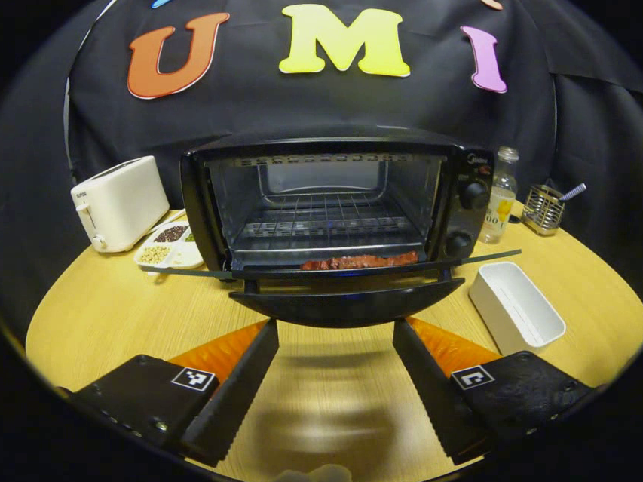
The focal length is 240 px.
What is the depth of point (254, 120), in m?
0.482
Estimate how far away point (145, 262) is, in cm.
28.2
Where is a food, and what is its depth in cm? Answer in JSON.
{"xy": [365, 262], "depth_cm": 26.4}
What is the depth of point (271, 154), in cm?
19.4
